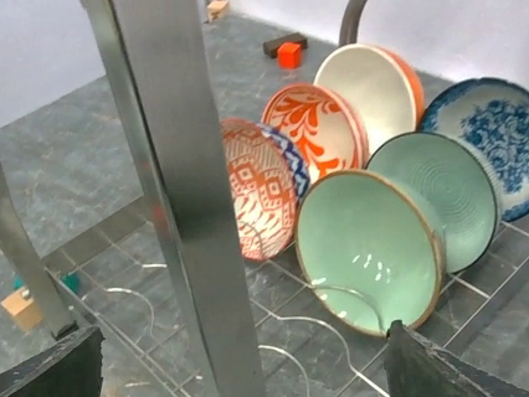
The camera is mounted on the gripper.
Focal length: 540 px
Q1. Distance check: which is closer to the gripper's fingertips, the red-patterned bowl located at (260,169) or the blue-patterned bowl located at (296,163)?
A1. The blue-patterned bowl

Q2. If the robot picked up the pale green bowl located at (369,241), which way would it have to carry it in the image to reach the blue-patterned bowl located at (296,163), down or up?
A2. Up

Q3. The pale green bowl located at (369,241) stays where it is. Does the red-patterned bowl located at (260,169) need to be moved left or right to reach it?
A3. Right

